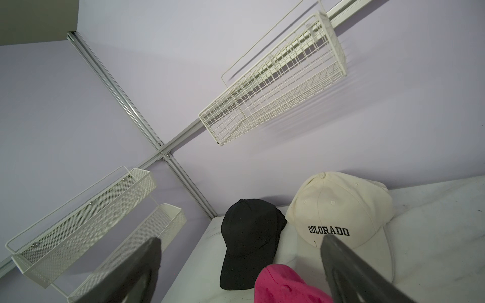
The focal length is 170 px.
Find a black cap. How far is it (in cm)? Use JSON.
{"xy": [253, 222], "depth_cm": 46.3}
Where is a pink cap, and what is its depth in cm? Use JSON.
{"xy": [280, 285], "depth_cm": 28.8}
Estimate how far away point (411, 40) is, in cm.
29.6
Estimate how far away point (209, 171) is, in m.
0.740
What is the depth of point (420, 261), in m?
0.281
